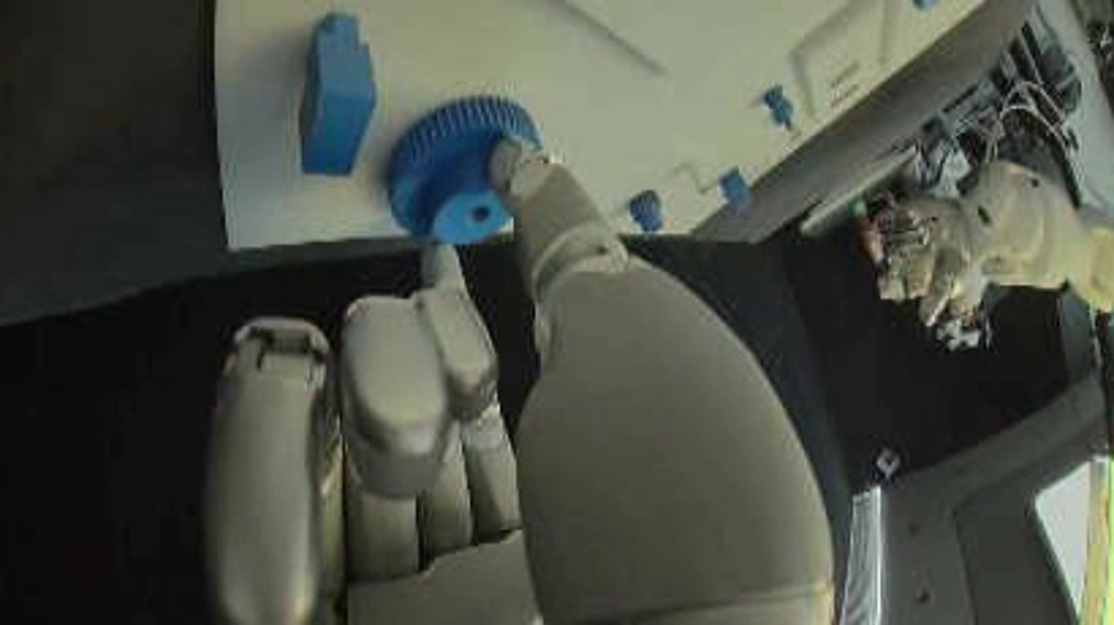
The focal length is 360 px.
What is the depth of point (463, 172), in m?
0.119
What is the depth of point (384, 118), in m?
0.104
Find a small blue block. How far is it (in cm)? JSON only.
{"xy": [338, 93], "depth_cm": 6.2}
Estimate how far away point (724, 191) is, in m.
0.267
